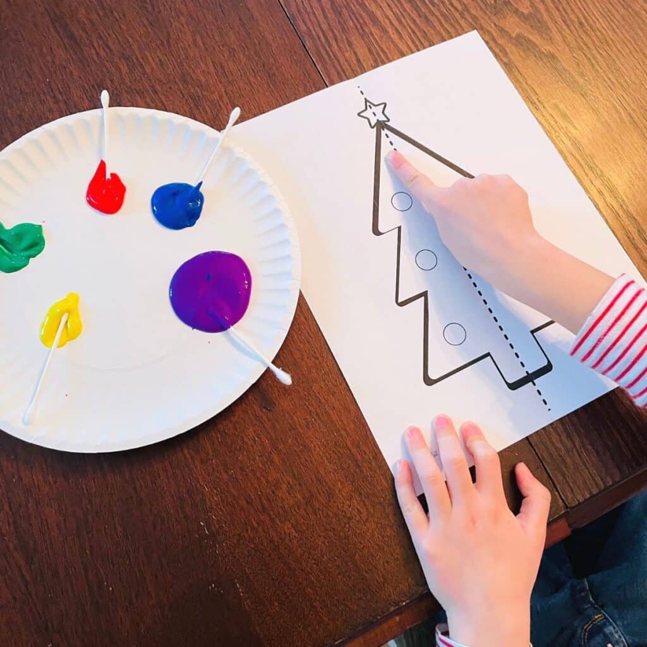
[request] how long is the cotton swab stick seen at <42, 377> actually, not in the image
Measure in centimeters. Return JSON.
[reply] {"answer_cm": 7.4}
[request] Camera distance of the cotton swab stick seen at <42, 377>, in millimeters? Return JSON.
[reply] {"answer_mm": 542}
